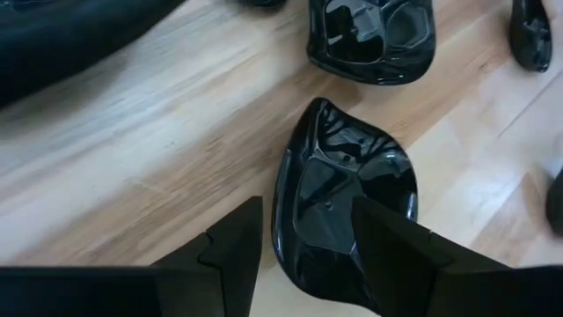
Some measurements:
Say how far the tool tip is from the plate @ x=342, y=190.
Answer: Around 0.041 metres
